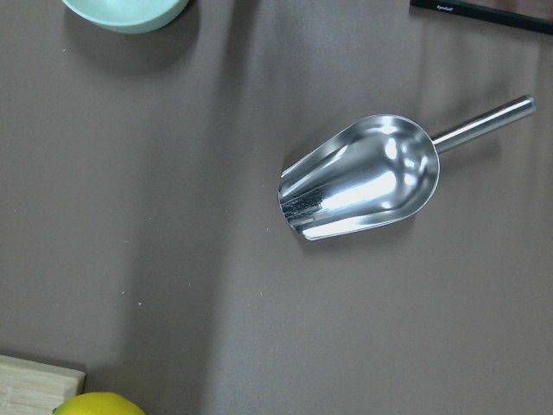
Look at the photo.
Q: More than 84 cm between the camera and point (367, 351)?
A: Nope
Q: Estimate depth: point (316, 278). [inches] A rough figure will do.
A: From the viewpoint of this photo, point (316, 278) is 16 in away.
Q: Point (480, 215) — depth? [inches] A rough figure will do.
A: The distance between the lens and point (480, 215) is 16 in.
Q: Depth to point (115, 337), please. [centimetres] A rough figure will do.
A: Point (115, 337) sits 39 cm from the camera.
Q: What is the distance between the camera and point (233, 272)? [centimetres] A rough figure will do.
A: Looking through the camera, point (233, 272) is about 39 cm away.
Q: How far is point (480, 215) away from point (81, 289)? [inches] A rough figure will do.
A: Between point (480, 215) and point (81, 289), the distance is 16 in.
